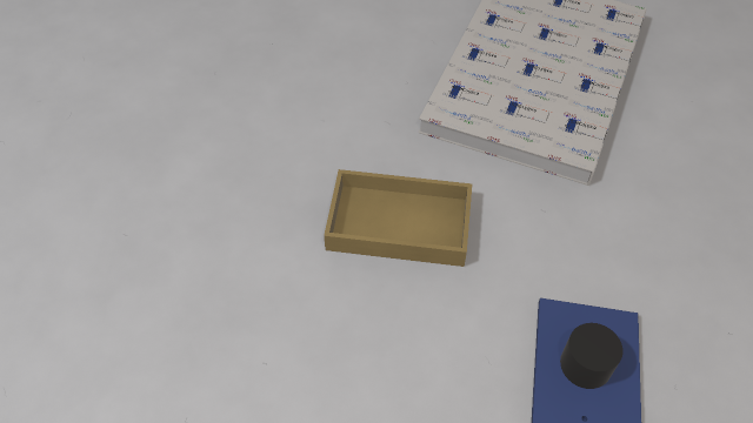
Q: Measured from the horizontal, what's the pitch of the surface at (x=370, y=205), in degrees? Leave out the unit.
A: 0
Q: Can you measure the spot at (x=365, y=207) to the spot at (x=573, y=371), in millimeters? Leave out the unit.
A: 227
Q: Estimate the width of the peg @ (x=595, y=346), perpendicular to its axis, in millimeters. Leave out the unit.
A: 39
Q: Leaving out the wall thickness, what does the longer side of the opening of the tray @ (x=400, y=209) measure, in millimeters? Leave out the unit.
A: 111
